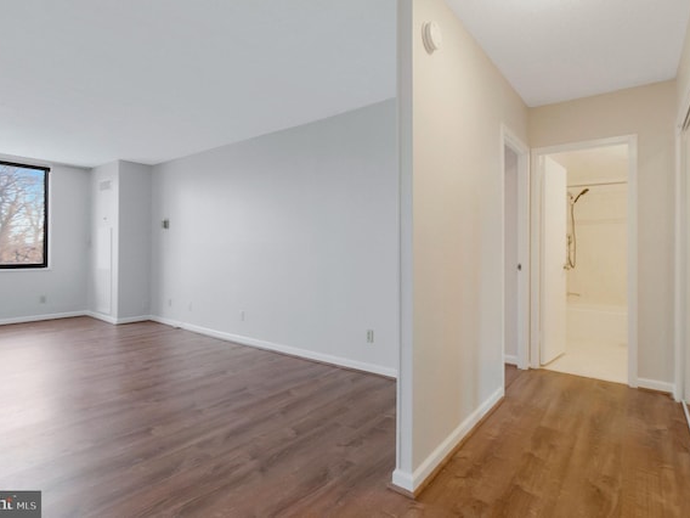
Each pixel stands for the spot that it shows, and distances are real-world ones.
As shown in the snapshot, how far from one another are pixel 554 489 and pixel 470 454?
442mm

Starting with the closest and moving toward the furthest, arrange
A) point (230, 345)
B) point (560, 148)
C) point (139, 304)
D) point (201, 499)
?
point (201, 499)
point (560, 148)
point (230, 345)
point (139, 304)

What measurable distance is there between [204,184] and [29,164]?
3.10 metres

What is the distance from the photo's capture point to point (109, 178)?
6098 millimetres

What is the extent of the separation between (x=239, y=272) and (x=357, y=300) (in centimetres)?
184

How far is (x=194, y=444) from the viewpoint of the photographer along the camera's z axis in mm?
2266

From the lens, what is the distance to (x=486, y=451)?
7.12ft

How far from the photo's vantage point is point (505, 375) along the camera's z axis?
11.5ft

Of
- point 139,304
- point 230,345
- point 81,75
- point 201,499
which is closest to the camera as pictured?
point 201,499

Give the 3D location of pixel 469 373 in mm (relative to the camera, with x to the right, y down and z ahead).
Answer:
(802, 740, 2449)

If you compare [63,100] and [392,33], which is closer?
[392,33]

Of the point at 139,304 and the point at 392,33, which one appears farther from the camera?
the point at 139,304

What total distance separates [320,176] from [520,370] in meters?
2.76

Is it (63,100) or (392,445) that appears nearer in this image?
(392,445)

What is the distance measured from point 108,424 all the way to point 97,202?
515cm

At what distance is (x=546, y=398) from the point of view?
2.95 m

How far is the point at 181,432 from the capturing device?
2419 millimetres

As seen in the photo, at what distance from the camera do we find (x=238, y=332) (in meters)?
4.85

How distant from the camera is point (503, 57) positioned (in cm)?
273

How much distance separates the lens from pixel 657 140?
3098 millimetres

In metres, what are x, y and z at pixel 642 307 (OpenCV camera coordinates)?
(2.47, 0.40, 3.16)

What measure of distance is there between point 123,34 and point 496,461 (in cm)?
340

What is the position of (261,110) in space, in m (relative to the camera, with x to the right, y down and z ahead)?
(-0.82, -1.47, 3.75)
